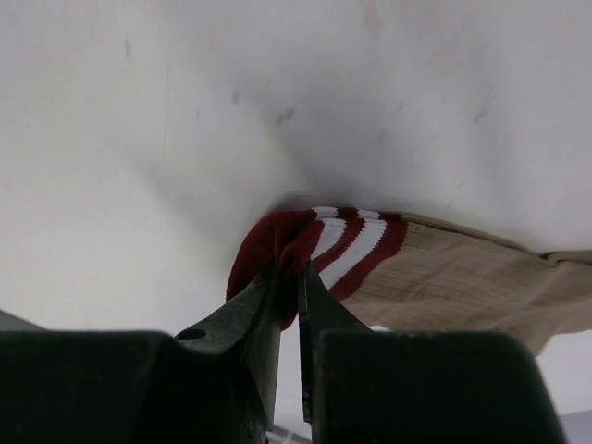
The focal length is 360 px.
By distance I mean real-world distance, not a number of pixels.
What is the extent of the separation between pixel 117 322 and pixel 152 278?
0.051m

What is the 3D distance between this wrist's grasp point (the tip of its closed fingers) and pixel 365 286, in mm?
45

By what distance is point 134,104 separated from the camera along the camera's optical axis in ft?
0.358

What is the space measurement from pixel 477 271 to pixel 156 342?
0.169m

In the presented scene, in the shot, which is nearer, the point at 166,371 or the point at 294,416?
the point at 166,371

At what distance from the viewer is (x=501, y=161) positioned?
133 mm

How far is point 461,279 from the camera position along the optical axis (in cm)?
17.7

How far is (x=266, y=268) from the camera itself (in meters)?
0.129

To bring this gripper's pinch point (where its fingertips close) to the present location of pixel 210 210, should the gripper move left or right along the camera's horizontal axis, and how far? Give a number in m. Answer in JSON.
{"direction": "left", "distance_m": 0.031}

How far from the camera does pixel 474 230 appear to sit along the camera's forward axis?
0.159m

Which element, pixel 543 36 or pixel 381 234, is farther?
pixel 381 234

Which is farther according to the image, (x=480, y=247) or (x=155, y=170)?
(x=480, y=247)

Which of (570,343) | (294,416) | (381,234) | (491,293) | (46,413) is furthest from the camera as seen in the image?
(294,416)

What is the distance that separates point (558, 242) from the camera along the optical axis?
17.0 cm

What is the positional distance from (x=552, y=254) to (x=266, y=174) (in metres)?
0.145

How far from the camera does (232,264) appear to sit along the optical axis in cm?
16.8

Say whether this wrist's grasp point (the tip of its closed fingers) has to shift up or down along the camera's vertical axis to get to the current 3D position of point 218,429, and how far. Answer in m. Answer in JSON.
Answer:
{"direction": "down", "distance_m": 0.018}

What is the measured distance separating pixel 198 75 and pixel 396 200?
0.279 feet

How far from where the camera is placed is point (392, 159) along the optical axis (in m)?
0.130

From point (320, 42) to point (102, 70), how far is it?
62mm

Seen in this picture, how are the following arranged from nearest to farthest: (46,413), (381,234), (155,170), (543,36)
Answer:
(46,413)
(543,36)
(155,170)
(381,234)

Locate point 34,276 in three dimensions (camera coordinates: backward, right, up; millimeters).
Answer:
(-167, -125, -26)

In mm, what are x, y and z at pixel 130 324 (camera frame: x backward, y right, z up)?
(-203, -97, -58)

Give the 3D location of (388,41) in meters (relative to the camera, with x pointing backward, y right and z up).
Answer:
(-0.100, 0.023, 0.050)

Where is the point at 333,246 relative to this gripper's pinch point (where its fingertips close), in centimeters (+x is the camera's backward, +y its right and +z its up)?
(-0.6, 1.8, 0.7)

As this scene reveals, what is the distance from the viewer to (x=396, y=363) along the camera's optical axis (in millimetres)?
32
